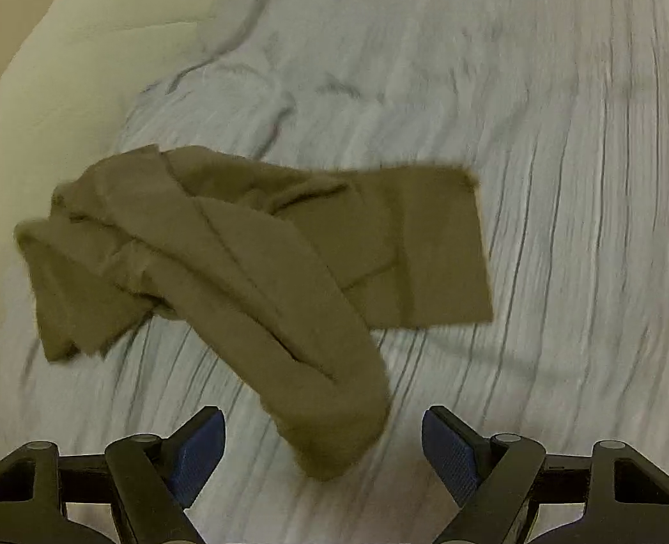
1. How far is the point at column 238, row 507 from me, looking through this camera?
around 27.0 cm
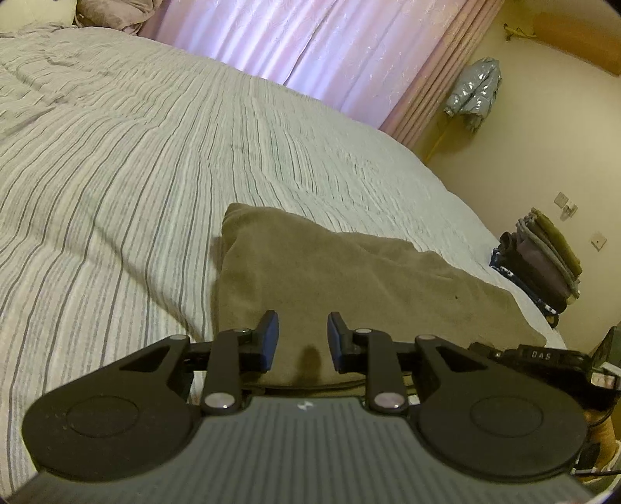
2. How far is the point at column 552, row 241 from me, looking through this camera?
around 61.8 cm
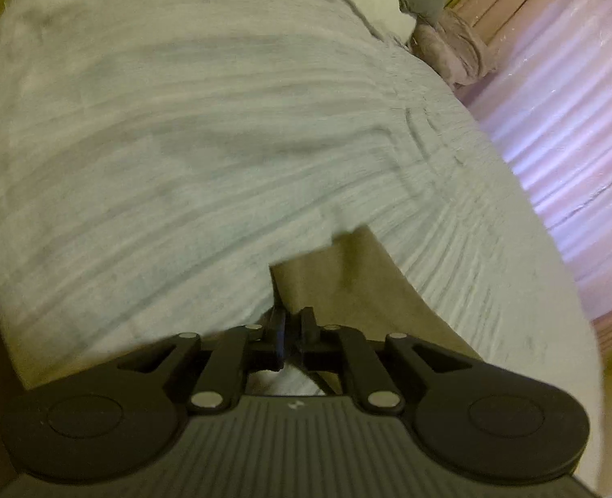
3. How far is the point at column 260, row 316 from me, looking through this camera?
around 14.9 cm
